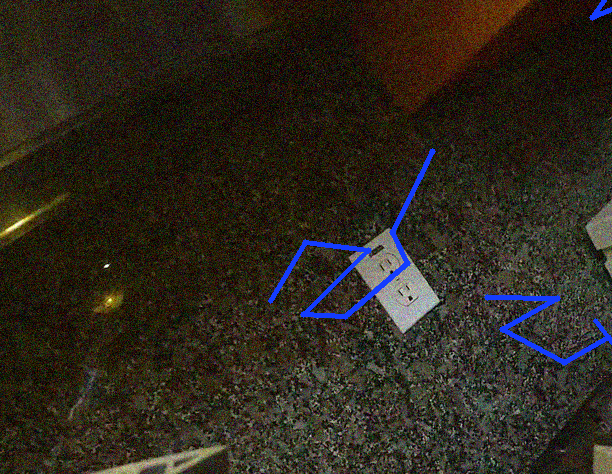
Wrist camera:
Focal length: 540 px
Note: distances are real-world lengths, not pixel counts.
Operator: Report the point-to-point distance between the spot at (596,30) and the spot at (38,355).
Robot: Around 97.7cm, point to point.
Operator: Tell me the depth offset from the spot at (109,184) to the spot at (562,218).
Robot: 18.3cm farther.
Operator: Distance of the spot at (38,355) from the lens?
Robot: Roughly 51.2cm from the viewpoint.
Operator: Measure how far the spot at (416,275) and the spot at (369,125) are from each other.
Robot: About 19.8cm apart.
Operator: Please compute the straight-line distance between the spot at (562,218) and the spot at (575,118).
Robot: Close to 18.3cm.
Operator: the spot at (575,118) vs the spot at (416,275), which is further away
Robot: the spot at (575,118)
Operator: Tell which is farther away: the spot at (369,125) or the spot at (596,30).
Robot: The spot at (596,30), it's more distant.
